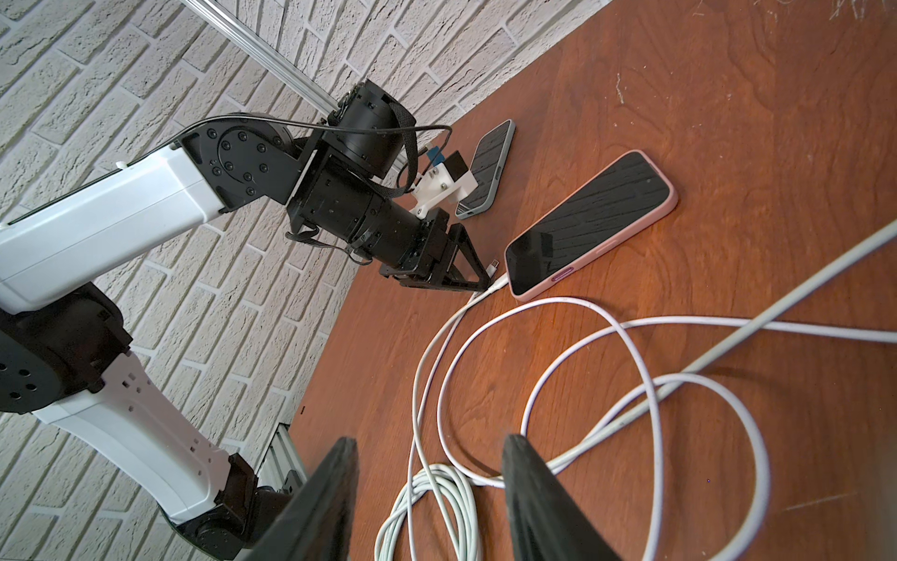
lateral and vertical TCP move to the pink-cased phone:
17 centimeters to the right, then 3 centimeters up
